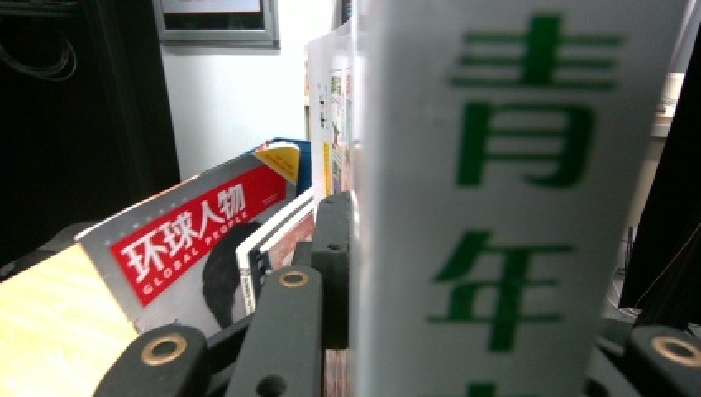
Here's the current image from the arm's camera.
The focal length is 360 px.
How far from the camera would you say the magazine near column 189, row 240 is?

Around 29 cm

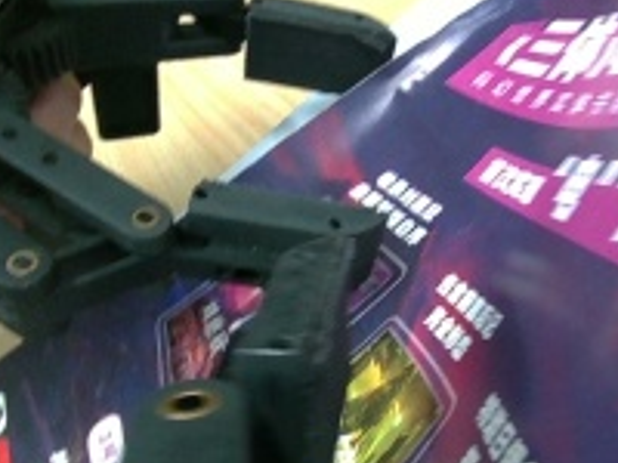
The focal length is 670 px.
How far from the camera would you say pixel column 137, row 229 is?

Around 13 cm

